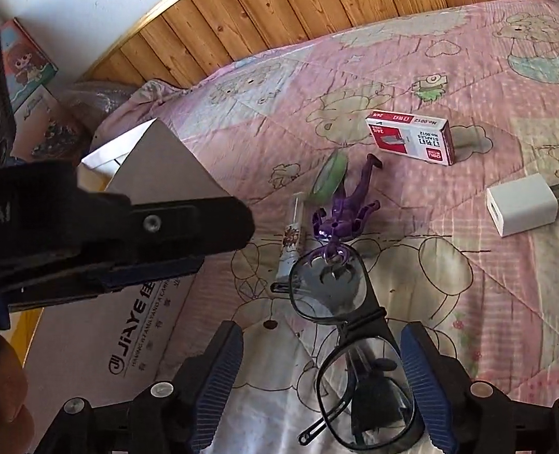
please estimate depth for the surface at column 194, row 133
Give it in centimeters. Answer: approx. 52 centimeters
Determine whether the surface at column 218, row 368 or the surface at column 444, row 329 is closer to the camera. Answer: the surface at column 218, row 368
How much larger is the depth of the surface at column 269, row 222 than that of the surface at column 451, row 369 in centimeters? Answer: approx. 21 centimeters
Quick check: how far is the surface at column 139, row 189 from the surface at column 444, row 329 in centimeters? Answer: approx. 24 centimeters
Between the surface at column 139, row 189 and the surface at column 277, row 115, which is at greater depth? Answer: the surface at column 277, row 115
